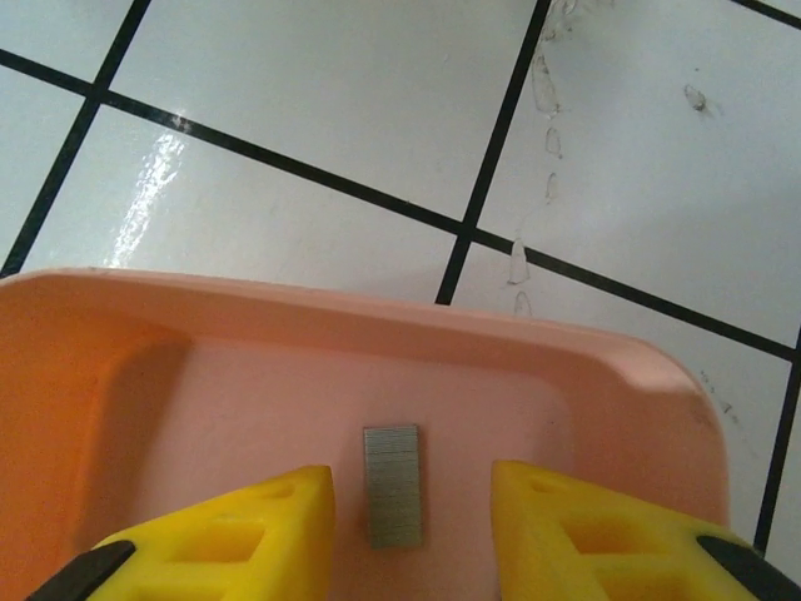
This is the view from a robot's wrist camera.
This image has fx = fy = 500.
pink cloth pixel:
Not in this picture
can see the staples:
True
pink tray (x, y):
314,328
